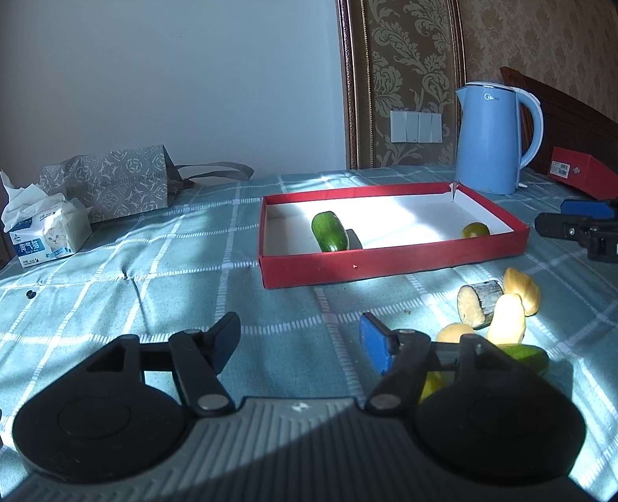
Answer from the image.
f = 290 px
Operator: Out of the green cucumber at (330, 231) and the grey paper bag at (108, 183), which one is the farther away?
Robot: grey paper bag
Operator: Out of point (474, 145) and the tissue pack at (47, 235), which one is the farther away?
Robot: point (474, 145)
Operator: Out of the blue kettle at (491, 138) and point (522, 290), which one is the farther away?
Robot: blue kettle at (491, 138)
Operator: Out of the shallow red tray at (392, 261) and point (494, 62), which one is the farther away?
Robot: point (494, 62)
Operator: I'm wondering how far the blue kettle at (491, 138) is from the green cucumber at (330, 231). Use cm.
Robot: 44
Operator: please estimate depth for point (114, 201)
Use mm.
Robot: 443
